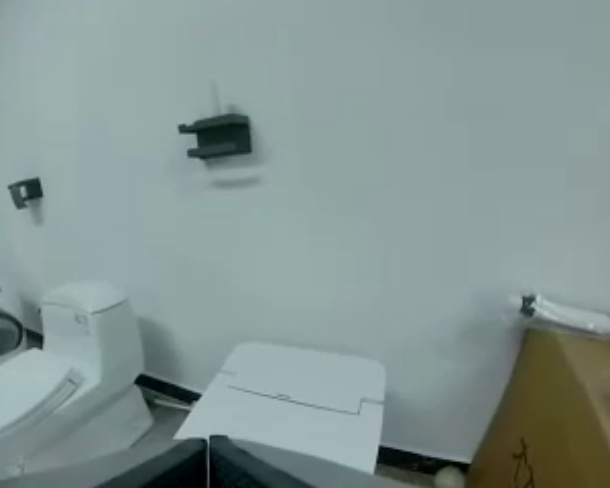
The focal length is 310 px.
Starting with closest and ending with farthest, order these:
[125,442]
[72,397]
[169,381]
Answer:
[72,397] → [125,442] → [169,381]

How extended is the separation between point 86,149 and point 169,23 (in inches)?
22.63

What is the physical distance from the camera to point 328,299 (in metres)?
0.872

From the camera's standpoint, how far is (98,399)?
0.753 m

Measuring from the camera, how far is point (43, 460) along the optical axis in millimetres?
559

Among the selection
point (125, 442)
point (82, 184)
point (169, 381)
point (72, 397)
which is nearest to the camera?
point (72, 397)

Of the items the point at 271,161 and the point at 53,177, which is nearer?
the point at 271,161

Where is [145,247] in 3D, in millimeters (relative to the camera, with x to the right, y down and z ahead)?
(-574, 0, 1018)

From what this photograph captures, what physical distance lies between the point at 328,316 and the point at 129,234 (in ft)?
2.552

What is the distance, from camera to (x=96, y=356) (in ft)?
2.525

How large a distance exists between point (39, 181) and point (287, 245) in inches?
49.51

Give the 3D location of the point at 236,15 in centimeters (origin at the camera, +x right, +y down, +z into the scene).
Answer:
(-14.0, -61.0, 72.7)

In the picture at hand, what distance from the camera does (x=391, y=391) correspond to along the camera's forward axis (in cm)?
88.4

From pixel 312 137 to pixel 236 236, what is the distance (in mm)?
351

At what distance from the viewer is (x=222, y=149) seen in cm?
76.1

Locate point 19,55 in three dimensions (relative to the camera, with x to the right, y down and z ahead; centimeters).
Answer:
(-123.6, -97.4, 95.3)

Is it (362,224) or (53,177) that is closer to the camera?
(362,224)

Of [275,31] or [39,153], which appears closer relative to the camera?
[275,31]

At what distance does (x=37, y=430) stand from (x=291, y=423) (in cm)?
72.0

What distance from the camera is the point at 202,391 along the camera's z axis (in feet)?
3.715

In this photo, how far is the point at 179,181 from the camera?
907 millimetres

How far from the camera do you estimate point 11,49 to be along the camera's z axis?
0.953 meters

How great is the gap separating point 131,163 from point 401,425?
1.249 meters
